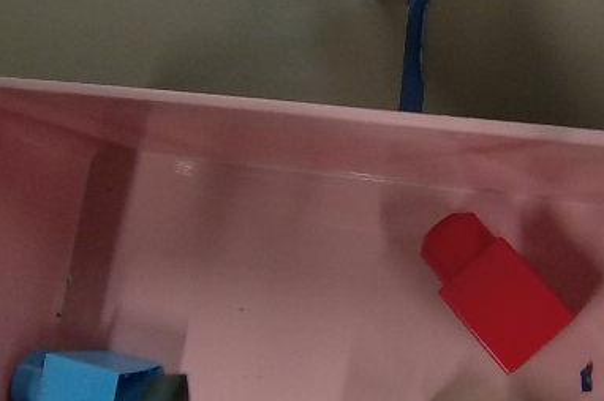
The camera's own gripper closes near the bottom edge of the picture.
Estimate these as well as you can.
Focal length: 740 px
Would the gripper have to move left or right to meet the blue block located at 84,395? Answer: left
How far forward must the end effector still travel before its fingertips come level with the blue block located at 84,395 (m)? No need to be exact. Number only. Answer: 0.13
